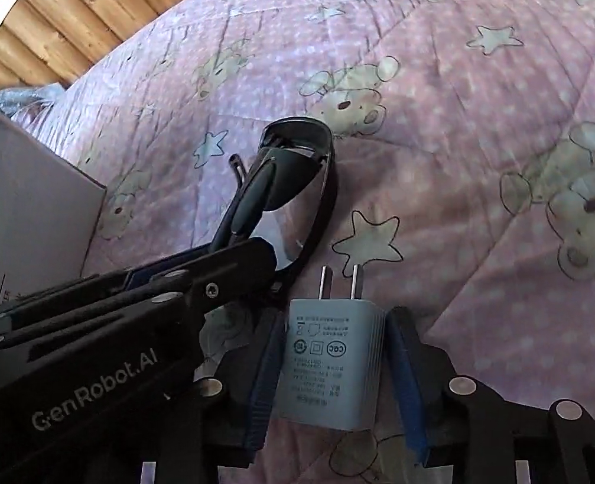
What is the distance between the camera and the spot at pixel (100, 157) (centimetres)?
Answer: 30.4
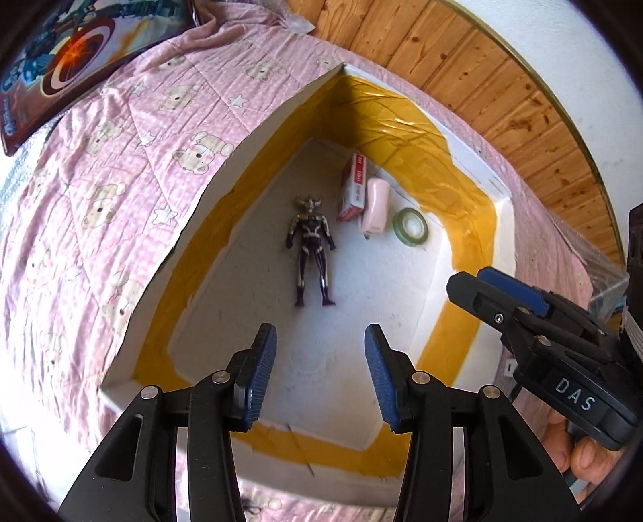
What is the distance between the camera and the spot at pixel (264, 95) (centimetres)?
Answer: 28.0
